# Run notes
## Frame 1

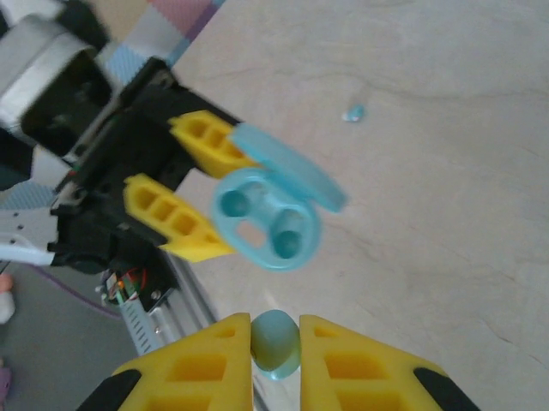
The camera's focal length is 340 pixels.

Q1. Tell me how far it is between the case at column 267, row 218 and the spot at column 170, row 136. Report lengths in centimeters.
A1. About 8.1 cm.

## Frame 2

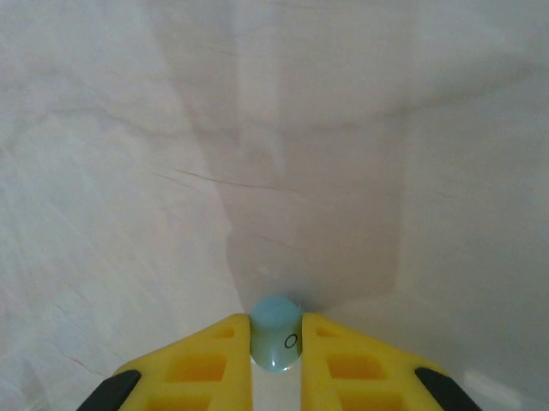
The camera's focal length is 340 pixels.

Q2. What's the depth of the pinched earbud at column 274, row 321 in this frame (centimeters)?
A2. About 8.6 cm.

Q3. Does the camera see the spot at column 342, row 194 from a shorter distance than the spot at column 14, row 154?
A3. Yes.

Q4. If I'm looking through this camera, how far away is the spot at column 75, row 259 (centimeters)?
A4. About 14.4 cm.

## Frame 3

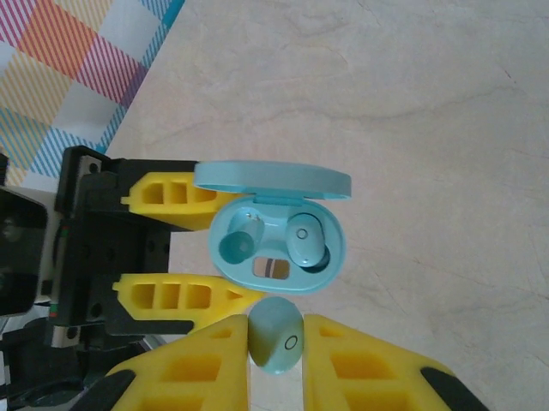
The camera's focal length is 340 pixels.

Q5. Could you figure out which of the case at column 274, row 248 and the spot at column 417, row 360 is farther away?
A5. The case at column 274, row 248.

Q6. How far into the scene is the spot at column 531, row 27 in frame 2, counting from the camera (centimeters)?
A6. About 6.1 cm.

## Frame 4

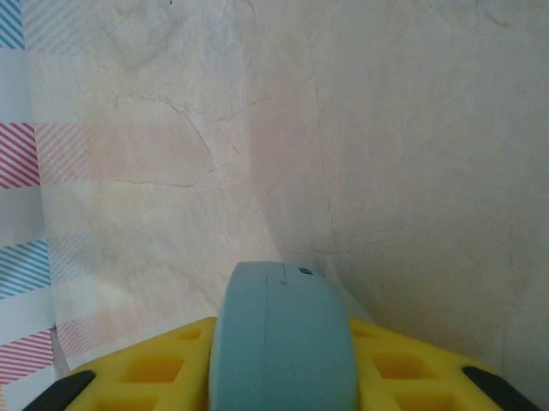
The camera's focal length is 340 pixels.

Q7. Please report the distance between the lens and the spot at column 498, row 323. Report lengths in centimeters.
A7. About 7.0 cm.

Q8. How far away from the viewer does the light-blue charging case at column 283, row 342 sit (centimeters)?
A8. About 6.3 cm.

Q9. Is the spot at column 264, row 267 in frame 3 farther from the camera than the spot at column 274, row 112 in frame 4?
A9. Yes.

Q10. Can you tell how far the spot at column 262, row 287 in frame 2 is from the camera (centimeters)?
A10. About 10.2 cm.

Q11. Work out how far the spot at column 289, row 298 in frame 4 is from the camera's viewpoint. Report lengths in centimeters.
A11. About 7.2 cm.

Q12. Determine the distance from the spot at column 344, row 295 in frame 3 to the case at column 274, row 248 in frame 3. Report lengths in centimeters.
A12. About 22.5 cm.

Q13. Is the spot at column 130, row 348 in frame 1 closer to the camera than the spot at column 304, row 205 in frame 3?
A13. No.

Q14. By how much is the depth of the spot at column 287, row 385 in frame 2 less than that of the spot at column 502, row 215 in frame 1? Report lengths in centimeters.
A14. 21.2 cm.

